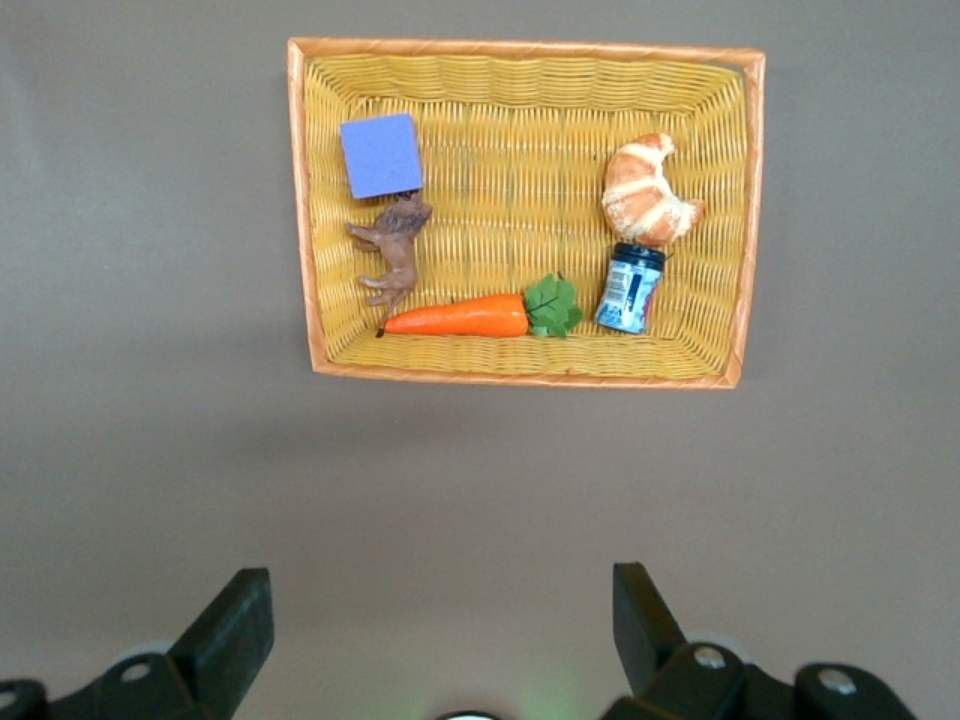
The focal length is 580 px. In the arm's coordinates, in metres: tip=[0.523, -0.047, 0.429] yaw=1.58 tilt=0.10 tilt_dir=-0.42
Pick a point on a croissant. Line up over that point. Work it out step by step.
Croissant: pixel (645, 213)
Where the gripper would land: (485, 336)
Gap right in the image: about 0.143 m
Gap up in the image: about 0.114 m
Image right, in the arm's axes = (cos(yaw), sin(yaw)) = (cos(1.58), sin(1.58)) = (-0.009, 1.000)
Image up, in the arm's axes = (-sin(yaw), cos(yaw)) = (-1.000, -0.009)
Move = gap right * image right + gap up * image up = 0.143 * (-0.009, 1.000) + 0.114 * (-1.000, -0.009) = (-0.115, 0.142) m
Goal = tip + move = (0.523, -0.047) + (-0.115, 0.142) = (0.408, 0.095) m
Distance to move = sqrt((-0.115)^2 + 0.142^2) = 0.183 m
Lined up already (within 0.02 m)? 0.183 >= 0.02, so no
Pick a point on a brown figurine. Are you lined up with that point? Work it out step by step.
Brown figurine: pixel (392, 236)
Where the gripper would land: (485, 336)
Gap right in the image: about -0.085 m
Gap up in the image: about 0.096 m
Image right, in the arm's axes = (cos(yaw), sin(yaw)) = (cos(1.58), sin(1.58)) = (-0.009, 1.000)
Image up, in the arm's axes = (-sin(yaw), cos(yaw)) = (-1.000, -0.009)
Move = gap right * image right + gap up * image up = -0.085 * (-0.009, 1.000) + 0.096 * (-1.000, -0.009) = (-0.095, -0.086) m
Goal = tip + move = (0.523, -0.047) + (-0.095, -0.086) = (0.428, -0.133) m
Distance to move = sqrt((-0.095)^2 + (-0.086)^2) = 0.128 m
Lined up (within 0.02 m)? 0.128 >= 0.02, so no
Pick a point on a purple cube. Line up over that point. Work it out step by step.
Purple cube: pixel (381, 150)
Where the gripper would land: (485, 336)
Gap right in the image: about -0.084 m
Gap up in the image: about 0.166 m
Image right, in the arm's axes = (cos(yaw), sin(yaw)) = (cos(1.58), sin(1.58)) = (-0.009, 1.000)
Image up, in the arm's axes = (-sin(yaw), cos(yaw)) = (-1.000, -0.009)
Move = gap right * image right + gap up * image up = -0.084 * (-0.009, 1.000) + 0.166 * (-1.000, -0.009) = (-0.165, -0.085) m
Goal = tip + move = (0.523, -0.047) + (-0.165, -0.085) = (0.358, -0.132) m
Distance to move = sqrt((-0.165)^2 + (-0.085)^2) = 0.186 m
Lined up already (within 0.02 m)? 0.186 >= 0.02, so no
